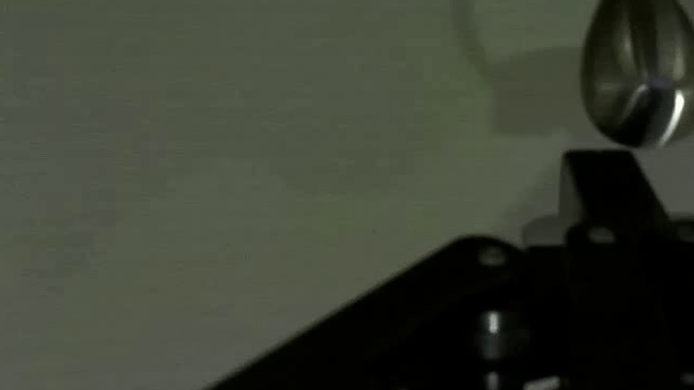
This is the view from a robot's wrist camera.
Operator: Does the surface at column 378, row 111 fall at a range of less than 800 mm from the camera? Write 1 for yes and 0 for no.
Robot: 1
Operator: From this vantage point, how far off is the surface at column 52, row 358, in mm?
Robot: 375 mm
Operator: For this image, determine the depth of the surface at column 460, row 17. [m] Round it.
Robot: 0.34 m
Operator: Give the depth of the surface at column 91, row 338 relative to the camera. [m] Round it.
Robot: 0.37 m
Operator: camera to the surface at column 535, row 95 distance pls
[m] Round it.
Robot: 0.33 m
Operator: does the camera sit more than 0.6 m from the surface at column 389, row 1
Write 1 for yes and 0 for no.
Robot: 0
